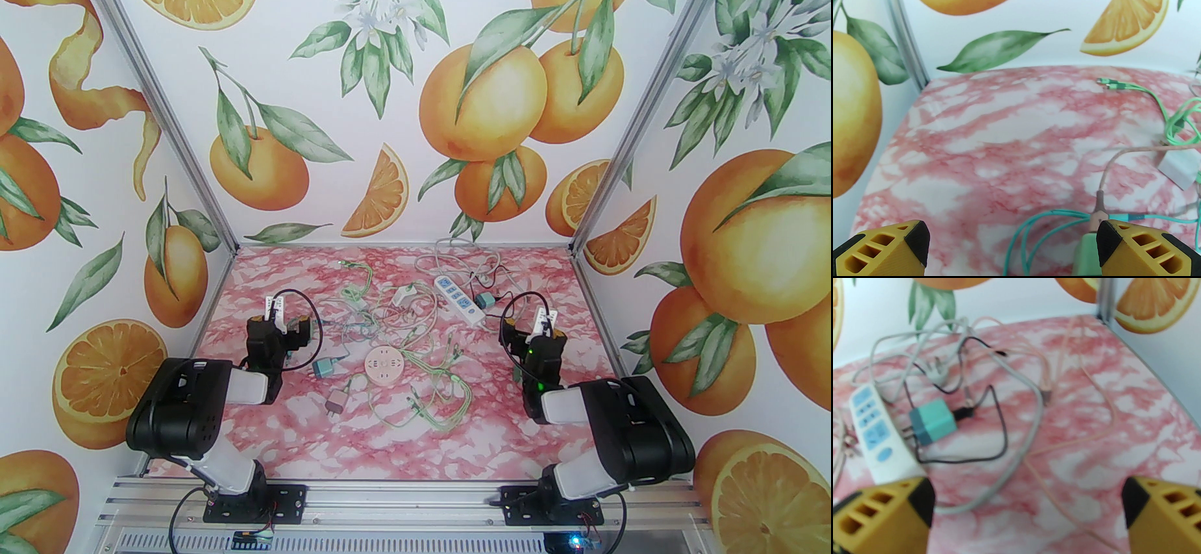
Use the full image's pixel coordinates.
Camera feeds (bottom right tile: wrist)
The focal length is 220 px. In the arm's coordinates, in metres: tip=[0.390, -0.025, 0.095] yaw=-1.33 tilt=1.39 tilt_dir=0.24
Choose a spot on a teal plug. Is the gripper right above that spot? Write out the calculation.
Teal plug: pixel (933, 421)
Where the gripper would land: (1036, 538)
Offset right in the picture ~ -0.101 m
Offset up in the picture ~ 0.104 m
Picture right, in the arm's axes = (cos(yaw), sin(yaw)) = (cos(-1.33), sin(-1.33)) = (0.238, -0.971)
Picture up, in the arm's axes = (-sin(yaw), cos(yaw)) = (0.971, 0.238)
Move = offset right * picture right + offset up * picture up = -0.101 * (0.238, -0.971) + 0.104 * (0.971, 0.238) = (0.077, 0.123) m
Target = tip + move = (0.390, -0.025) + (0.077, 0.123) = (0.467, 0.098) m
Length of the move = sqrt(0.077**2 + 0.123**2) = 0.145 m
Lined up (within 0.02 m)? 0.145 >= 0.02, so no
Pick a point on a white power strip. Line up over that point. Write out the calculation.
White power strip: pixel (874, 432)
Where the gripper would land: (1036, 538)
Offset right in the picture ~ -0.174 m
Offset up in the picture ~ 0.081 m
Picture right, in the arm's axes = (cos(yaw), sin(yaw)) = (cos(-1.33), sin(-1.33)) = (0.238, -0.971)
Picture up, in the arm's axes = (-sin(yaw), cos(yaw)) = (0.971, 0.238)
Move = offset right * picture right + offset up * picture up = -0.174 * (0.238, -0.971) + 0.081 * (0.971, 0.238) = (0.037, 0.188) m
Target = tip + move = (0.390, -0.025) + (0.037, 0.188) = (0.427, 0.163) m
Length of the move = sqrt(0.037**2 + 0.188**2) = 0.192 m
Already lined up (within 0.02 m)? 0.192 >= 0.02, so no
